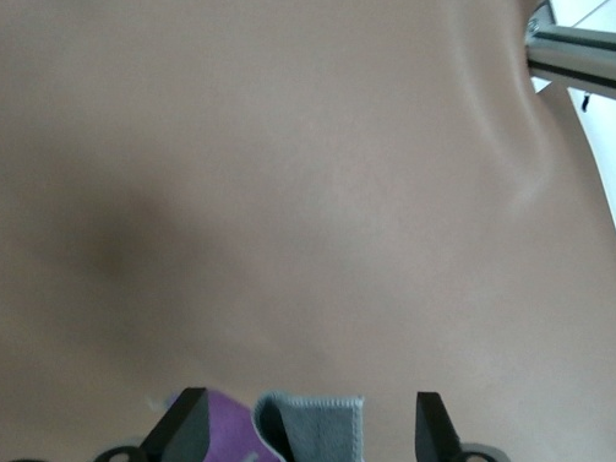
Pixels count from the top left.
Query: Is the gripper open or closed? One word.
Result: Open
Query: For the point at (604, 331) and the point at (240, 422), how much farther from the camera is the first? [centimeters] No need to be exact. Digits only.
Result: 56
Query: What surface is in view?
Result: A smooth, plain beige or tan surface fills most of the view.
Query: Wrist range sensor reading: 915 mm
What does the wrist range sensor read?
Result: The wrist range sensor reads 915 mm.
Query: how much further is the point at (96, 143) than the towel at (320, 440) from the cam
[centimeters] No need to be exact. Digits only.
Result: 26
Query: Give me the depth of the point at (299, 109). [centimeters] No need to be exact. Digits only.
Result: 45
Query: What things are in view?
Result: Grey cloth, purple cloth, black gripper fingers, metal bar, beige surface
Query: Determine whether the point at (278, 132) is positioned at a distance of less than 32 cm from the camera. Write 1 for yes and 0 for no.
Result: 0
